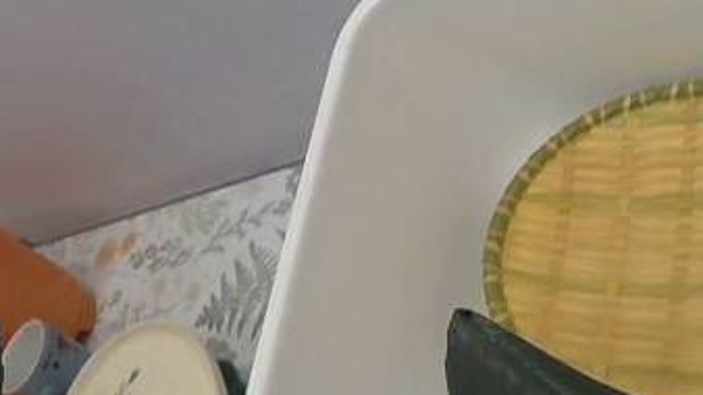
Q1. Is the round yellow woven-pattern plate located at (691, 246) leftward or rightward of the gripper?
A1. It's right for the round yellow woven-pattern plate.

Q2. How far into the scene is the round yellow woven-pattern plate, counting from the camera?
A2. The camera is 37.3cm from the round yellow woven-pattern plate.

